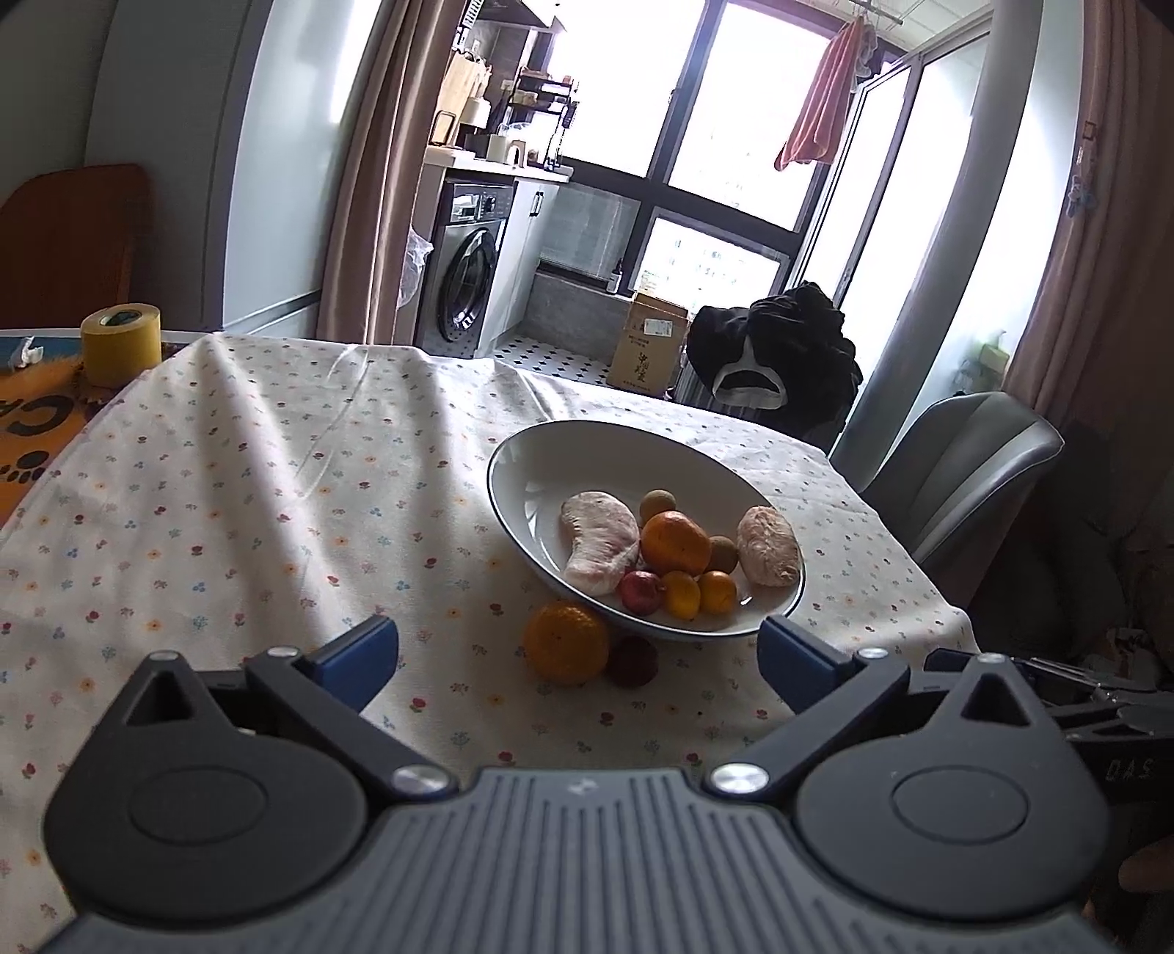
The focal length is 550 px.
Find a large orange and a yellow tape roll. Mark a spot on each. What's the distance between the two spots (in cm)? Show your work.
Large orange: pixel (674, 541), depth ≈ 31.3 cm
Yellow tape roll: pixel (132, 346), depth ≈ 32.7 cm
Gap across the image ≈ 45.1 cm
Depth gap = 32.7 - 31.3 = 1.4 cm
Straight-line distance = sqrt(gap across the image^2 + depth gap^2) = sqrt(45.1^2 + 1.4^2) = 45.1 cm
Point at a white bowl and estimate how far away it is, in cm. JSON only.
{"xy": [544, 465], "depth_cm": 36.7}
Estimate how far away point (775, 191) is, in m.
2.385
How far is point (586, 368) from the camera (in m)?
2.715
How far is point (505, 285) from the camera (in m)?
2.337
